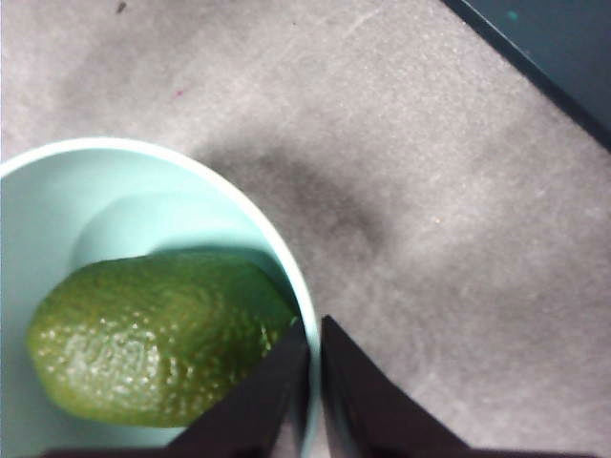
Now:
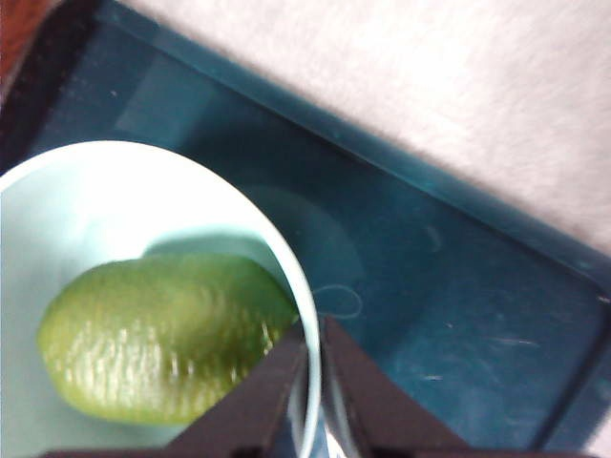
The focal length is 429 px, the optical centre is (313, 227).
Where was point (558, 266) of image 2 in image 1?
out of view
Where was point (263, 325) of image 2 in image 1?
moved
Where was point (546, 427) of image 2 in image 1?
out of view
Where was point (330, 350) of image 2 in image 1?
on the gripper
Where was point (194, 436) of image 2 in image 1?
on the gripper
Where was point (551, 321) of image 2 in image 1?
out of view
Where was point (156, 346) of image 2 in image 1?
moved
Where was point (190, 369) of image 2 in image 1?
moved
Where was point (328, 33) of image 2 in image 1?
out of view
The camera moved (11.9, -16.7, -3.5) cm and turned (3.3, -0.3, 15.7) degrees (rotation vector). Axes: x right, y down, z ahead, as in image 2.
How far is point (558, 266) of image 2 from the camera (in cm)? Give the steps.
Same point in image 1: out of view, so can't triangulate
Estimated depth ≈ 15.3 cm
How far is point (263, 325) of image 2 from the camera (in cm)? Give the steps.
Same point in image 1: it moved, so can't triangulate
Estimated depth ≈ 13.2 cm
